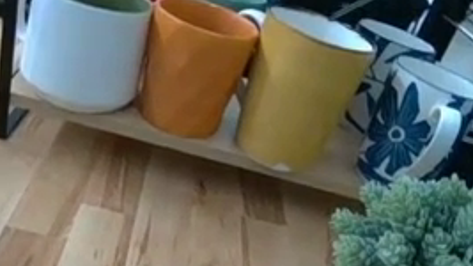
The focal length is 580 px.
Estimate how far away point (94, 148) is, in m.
0.53
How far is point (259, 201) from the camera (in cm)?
54.4
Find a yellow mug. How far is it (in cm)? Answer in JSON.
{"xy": [314, 54], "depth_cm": 45.0}
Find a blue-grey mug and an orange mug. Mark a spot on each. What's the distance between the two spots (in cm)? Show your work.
Blue-grey mug: pixel (431, 101), depth ≈ 47.2 cm
Orange mug: pixel (204, 38), depth ≈ 44.1 cm
Gap in the image plane ≈ 19.1 cm
Depth gap = 47.2 - 44.1 = 3.1 cm
Straight-line distance = √(gap in the image plane² + depth gap²) = √(19.1² + 3.1²) = 19.3 cm
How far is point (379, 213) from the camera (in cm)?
36.1
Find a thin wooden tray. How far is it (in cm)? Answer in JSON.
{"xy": [333, 178], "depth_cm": 52.6}
